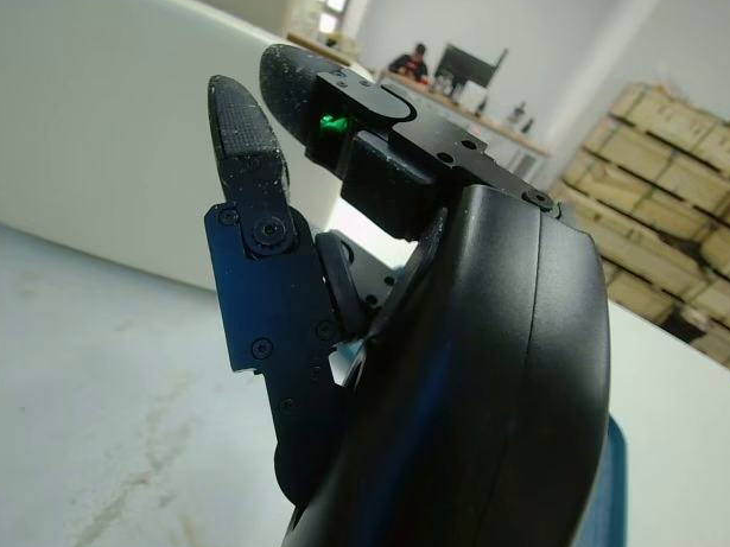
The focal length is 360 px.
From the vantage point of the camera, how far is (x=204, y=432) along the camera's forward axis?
122 millimetres

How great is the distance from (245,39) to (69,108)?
0.227 feet

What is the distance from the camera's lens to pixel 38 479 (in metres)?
0.093

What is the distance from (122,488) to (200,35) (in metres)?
0.141

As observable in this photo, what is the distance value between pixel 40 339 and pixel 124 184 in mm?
65

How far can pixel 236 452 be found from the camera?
122mm

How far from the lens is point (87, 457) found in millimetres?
102

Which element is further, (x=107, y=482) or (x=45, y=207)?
(x=45, y=207)

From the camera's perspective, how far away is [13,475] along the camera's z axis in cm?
9.1

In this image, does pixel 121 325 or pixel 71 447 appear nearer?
pixel 71 447

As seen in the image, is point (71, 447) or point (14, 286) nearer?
point (71, 447)

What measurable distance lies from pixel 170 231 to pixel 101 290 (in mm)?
37

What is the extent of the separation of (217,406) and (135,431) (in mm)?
27

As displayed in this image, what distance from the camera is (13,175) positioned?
133 millimetres

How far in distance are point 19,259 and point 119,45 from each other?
3.89 inches

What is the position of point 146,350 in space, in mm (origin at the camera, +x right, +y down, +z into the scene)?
(-85, 30, 136)

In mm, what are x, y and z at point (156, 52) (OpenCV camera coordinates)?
(-70, -74, 115)

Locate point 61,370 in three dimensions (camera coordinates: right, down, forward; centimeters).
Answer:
(-10.3, 3.3, 11.7)

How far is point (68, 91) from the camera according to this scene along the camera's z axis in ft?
0.389

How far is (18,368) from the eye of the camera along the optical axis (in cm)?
11.2

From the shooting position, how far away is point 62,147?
13.0cm
